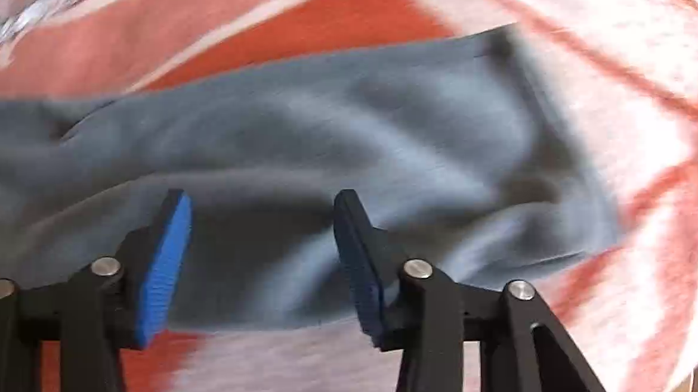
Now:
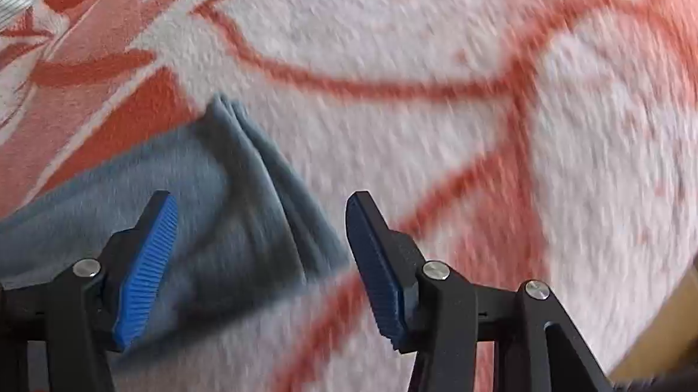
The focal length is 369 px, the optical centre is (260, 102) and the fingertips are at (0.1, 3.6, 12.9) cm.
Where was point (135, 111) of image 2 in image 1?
[354, 3]
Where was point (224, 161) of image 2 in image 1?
[530, 97]
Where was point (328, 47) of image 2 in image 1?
[578, 17]
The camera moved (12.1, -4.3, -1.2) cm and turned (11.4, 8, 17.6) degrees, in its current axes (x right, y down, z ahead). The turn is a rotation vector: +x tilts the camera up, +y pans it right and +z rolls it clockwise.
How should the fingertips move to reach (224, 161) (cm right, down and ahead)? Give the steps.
In image 1: (530, 97)
Lens distortion: too large to triangulate
Depth by eye ≈ 18.4 cm
Right of the camera = (x − centre x) × depth ÷ focal length = (224 − 260) × 18.4 ÷ 369 = -1.8 cm
Down from the camera = (y − centre y) × depth ÷ focal length = (161 − 102) × 18.4 ÷ 369 = 2.9 cm
From the fingertips = (right, down, depth) − fingertips = (-1.8, 2.9, 18.4) − (0.1, 3.6, 12.9) = (-1.9, -0.7, 5.5) cm
Between the fingers? no
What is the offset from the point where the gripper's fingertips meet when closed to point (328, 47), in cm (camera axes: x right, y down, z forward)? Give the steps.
In image 1: (578, 17)
Lens distortion: too large to triangulate
Depth by eye ≈ 22.5 cm
Right of the camera = (x − centre x) × depth ÷ focal length = (328 − 260) × 22.5 ÷ 369 = 4.1 cm
Down from the camera = (y − centre y) × depth ÷ focal length = (47 − 102) × 22.5 ÷ 369 = -3.4 cm
From the fingertips = (right, down, depth) − fingertips = (4.1, -3.4, 22.5) − (0.1, 3.6, 12.9) = (4.0, -7.0, 9.6) cm
Between the fingers? no
